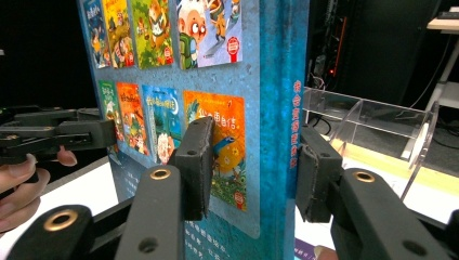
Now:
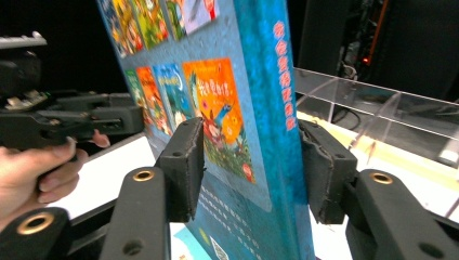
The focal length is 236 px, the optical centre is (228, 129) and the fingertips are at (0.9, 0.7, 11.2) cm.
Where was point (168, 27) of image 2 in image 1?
[175, 55]
